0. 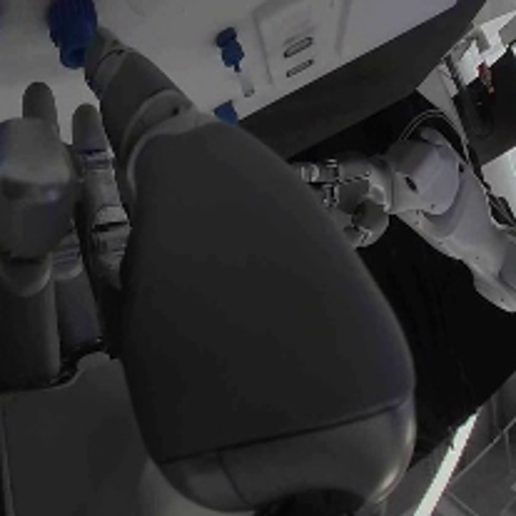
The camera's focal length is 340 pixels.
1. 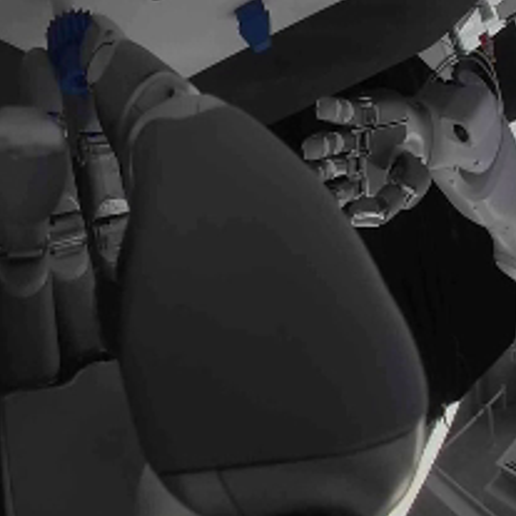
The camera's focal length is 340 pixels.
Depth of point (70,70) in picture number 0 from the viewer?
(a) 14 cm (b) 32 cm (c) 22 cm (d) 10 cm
(a)
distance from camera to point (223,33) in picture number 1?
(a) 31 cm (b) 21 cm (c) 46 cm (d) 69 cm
(b)
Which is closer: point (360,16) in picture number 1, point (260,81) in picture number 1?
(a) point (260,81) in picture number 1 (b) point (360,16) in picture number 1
(b)
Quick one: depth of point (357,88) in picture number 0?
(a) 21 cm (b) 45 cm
(b)
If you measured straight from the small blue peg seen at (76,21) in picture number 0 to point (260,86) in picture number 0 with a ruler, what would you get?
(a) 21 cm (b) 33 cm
(a)
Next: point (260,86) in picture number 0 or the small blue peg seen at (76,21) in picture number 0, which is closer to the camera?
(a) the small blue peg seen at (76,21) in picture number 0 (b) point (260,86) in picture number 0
(a)
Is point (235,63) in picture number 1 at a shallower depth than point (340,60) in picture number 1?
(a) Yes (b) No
(a)
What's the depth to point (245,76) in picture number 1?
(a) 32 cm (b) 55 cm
(a)
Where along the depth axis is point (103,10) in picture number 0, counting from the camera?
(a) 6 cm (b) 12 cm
(b)
